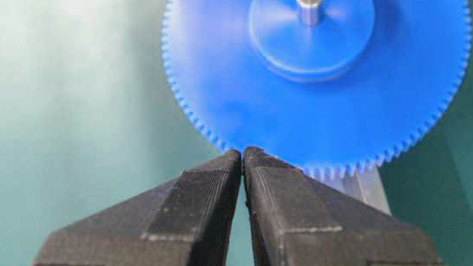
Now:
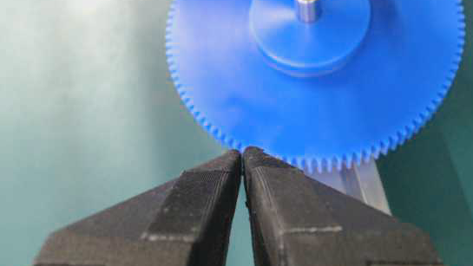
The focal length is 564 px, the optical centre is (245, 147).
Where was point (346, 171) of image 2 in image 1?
[349, 179]
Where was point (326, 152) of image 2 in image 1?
[328, 161]
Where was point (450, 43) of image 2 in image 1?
[456, 47]
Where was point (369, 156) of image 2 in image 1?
[372, 164]
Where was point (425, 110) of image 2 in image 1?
[430, 118]
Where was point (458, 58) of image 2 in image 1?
[464, 63]
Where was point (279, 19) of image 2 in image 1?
[280, 22]
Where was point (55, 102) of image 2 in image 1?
[47, 102]
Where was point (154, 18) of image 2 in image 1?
[150, 15]
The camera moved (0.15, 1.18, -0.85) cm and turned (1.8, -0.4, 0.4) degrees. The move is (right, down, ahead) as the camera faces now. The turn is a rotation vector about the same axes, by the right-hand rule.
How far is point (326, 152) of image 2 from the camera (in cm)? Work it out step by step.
In image 1: (328, 161)
Lens distortion: small
Corrected for the turn = (328, 161) rotated by (-1.8, 0.4, -0.4) degrees = (332, 178)
Parallax in y = 178 - 152 = 26 px
Pixels from centre = 178 - 147 = 31 px
Depth = (focal length * move down - pixels from centre * move ahead) / parallax = (564 * 1.18 - 31 * (-0.85)) / 26 = (665.52 - (-26.35)) / 26 = 691.87 / 26 = 26.6 cm
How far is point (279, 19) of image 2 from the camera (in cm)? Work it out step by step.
In image 1: (280, 22)
Lens distortion: small
Corrected for the turn = (280, 22) rotated by (-1.8, 0.4, -0.4) degrees = (283, 40)
Parallax in y = 40 - 19 = 21 px
Pixels from centre = 40 - 147 = -107 px
Depth = (focal length * move down - pixels from centre * move ahead) / parallax = (564 * 1.18 - (-107) * (-0.85)) / 21 = (665.52 - 90.95) / 21 = 574.57 / 21 = 27.4 cm
